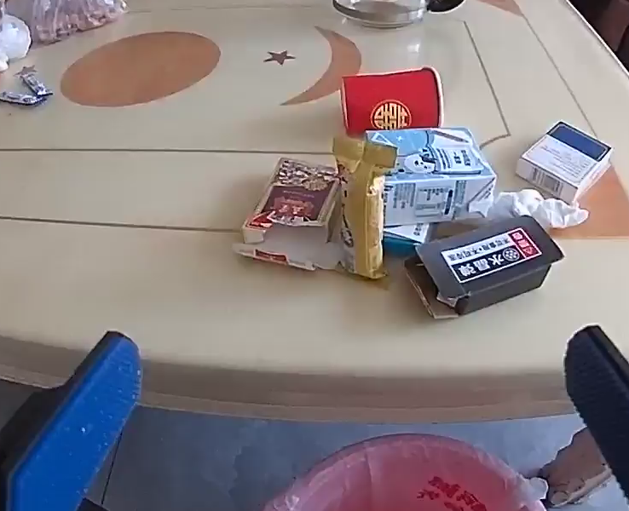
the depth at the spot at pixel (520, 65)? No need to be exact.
58 cm.
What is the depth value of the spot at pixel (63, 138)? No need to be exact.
50 cm.
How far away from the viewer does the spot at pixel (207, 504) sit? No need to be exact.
70 cm.
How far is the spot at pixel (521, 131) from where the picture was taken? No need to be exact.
48 cm.
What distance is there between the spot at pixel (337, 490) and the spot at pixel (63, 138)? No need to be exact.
46 cm.
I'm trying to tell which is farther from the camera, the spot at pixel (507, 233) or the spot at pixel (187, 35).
The spot at pixel (187, 35).
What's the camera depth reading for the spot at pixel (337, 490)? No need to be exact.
50 cm.
